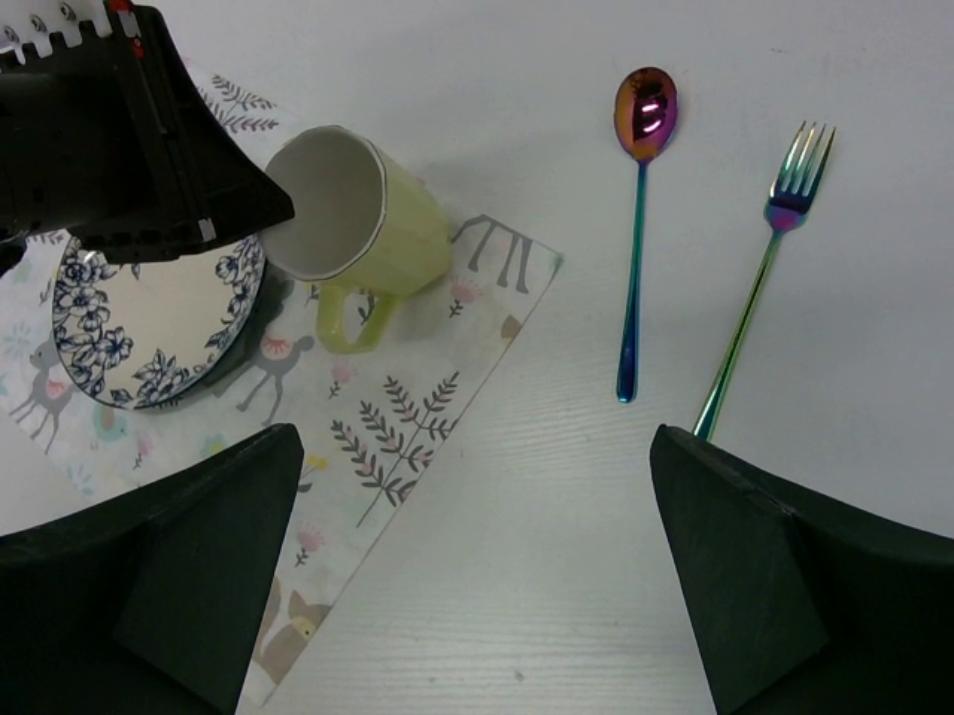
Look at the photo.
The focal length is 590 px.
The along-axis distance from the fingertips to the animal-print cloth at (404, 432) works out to 5.1 in.
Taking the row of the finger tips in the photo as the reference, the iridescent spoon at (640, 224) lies above it.
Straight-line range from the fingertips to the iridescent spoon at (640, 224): 10.1 in.
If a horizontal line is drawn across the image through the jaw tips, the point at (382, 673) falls below it.
